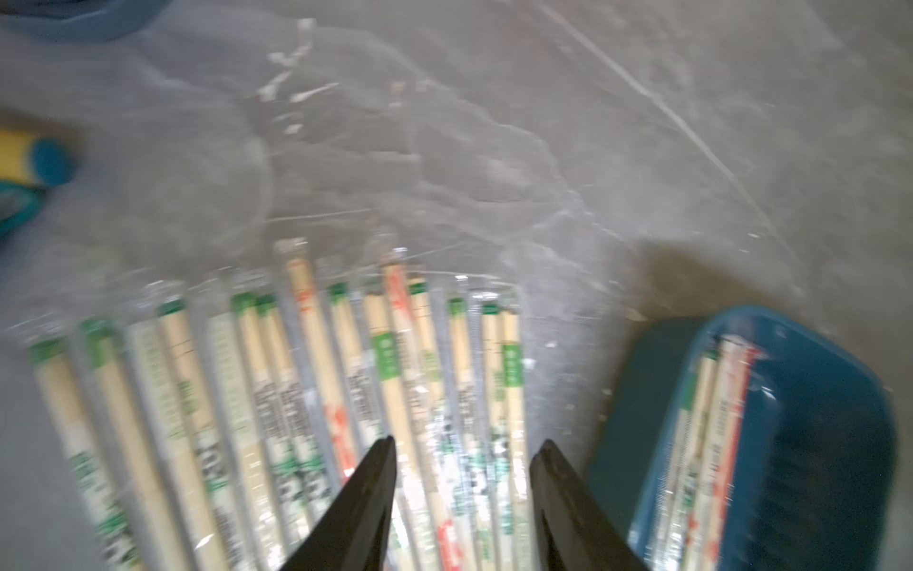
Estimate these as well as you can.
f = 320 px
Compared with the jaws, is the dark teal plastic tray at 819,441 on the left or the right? Right.
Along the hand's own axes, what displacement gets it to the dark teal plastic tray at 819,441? 10.8in to the right, 4.9in down and 3.9in forward.
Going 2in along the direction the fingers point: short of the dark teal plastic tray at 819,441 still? Yes.
